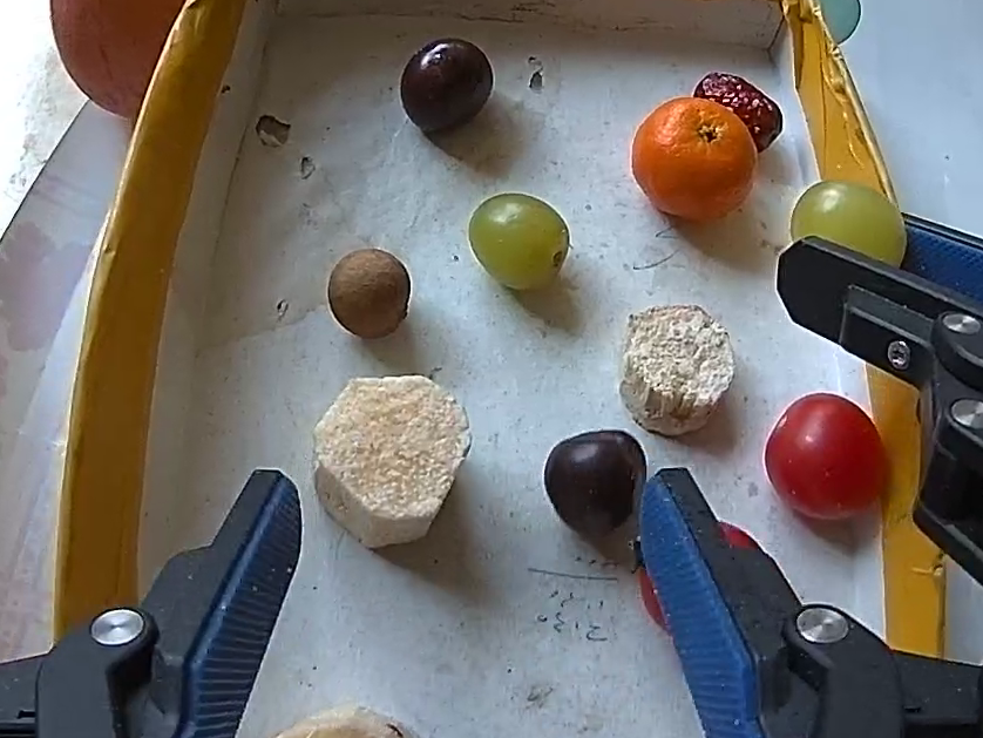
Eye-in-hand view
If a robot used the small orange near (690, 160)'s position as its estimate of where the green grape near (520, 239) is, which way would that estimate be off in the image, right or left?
right

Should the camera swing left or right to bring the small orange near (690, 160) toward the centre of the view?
right

